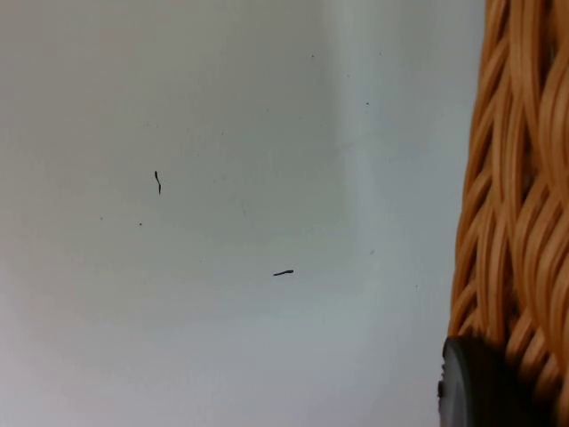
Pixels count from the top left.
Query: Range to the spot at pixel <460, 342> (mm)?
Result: 135 millimetres
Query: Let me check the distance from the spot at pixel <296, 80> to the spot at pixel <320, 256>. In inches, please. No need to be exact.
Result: 5 inches
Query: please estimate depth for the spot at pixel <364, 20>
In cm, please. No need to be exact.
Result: 36 centimetres
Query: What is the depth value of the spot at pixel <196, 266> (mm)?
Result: 341 millimetres
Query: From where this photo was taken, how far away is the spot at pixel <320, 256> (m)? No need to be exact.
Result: 0.37 metres
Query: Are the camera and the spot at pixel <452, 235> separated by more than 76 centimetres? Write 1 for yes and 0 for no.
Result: 0
